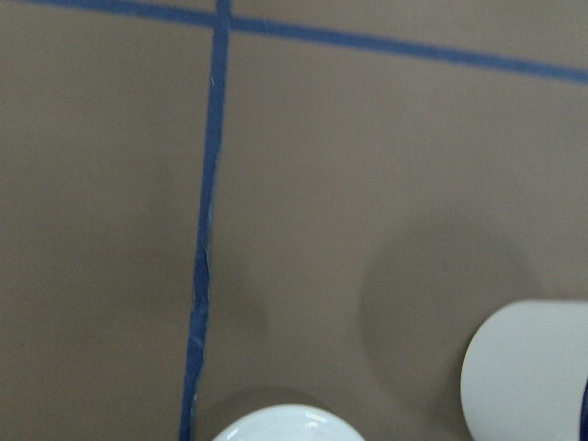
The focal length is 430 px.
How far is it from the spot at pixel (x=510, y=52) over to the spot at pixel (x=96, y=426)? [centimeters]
about 33.6 centimeters
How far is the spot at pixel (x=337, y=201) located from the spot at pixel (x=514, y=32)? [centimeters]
about 17.2 centimeters
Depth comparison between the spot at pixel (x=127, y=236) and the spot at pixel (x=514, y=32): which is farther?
the spot at pixel (x=514, y=32)
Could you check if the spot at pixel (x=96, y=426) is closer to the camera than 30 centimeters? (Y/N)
Y
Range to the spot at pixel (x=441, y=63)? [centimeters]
about 27.6 centimeters
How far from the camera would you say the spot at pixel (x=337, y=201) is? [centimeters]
about 25.4 centimeters
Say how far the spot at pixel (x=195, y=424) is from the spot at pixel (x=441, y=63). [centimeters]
about 26.1 centimeters
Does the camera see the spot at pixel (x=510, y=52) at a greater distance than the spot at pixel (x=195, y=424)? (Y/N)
Y
